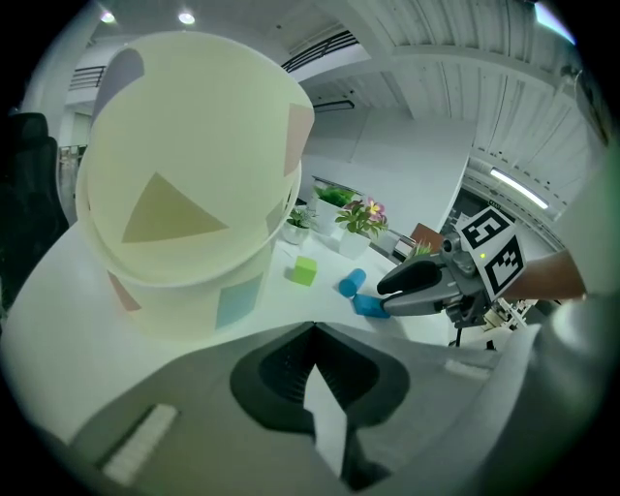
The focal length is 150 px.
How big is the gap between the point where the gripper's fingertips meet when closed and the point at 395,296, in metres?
0.120

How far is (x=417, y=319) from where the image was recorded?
23.0cm

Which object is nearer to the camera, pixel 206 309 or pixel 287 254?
pixel 206 309

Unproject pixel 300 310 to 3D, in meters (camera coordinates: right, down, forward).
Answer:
(-0.014, 0.072, 0.168)

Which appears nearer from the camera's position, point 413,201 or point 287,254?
point 287,254

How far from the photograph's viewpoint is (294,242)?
30.4 cm

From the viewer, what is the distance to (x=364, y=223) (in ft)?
1.032

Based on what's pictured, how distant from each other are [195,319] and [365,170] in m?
2.833

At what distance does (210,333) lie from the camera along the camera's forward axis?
0.098 metres

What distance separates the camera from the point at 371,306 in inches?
7.71

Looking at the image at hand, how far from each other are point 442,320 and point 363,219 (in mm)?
302

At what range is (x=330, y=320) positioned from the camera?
0.170 m

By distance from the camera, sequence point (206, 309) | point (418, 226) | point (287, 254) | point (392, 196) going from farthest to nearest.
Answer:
1. point (392, 196)
2. point (418, 226)
3. point (287, 254)
4. point (206, 309)

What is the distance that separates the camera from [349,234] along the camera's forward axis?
332 mm

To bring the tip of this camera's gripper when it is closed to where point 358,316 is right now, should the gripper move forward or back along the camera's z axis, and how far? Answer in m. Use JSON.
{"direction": "forward", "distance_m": 0.082}

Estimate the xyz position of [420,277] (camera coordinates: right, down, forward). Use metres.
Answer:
(0.170, 0.043, 0.197)

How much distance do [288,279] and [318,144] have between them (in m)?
3.599

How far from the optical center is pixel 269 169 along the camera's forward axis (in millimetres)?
72

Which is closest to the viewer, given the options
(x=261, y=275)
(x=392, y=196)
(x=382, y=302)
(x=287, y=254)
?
(x=261, y=275)

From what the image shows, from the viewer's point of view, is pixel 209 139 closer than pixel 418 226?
Yes

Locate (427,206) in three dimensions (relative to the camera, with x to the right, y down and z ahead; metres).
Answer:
(1.653, -0.627, 1.732)

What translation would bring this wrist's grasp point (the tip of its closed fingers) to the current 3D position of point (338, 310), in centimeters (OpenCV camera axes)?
(2.8, 2.9, 8.0)

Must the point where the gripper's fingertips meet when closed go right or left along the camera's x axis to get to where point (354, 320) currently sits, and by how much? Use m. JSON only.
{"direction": "right", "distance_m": 0.049}

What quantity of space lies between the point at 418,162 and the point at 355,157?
112.3cm

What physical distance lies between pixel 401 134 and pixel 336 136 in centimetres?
131.0

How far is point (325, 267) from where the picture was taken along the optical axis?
277mm

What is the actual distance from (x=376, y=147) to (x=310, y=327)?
115.26 inches
